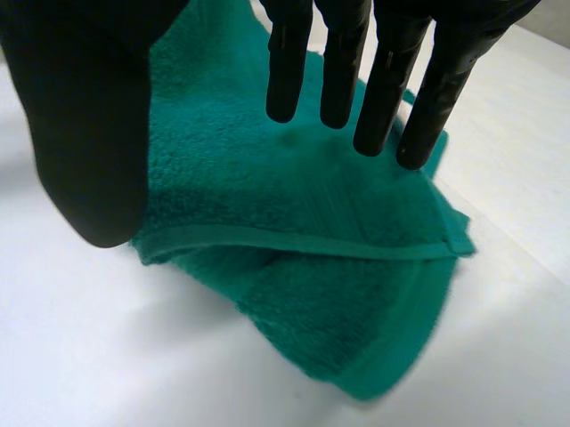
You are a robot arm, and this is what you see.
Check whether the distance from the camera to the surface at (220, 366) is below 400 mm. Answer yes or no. yes
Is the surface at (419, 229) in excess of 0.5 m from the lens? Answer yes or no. no
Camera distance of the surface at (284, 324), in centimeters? about 17.5 cm
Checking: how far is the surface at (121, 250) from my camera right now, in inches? about 8.2 in
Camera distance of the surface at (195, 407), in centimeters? about 15.6 cm
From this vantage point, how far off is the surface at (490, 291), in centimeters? about 20.0 cm
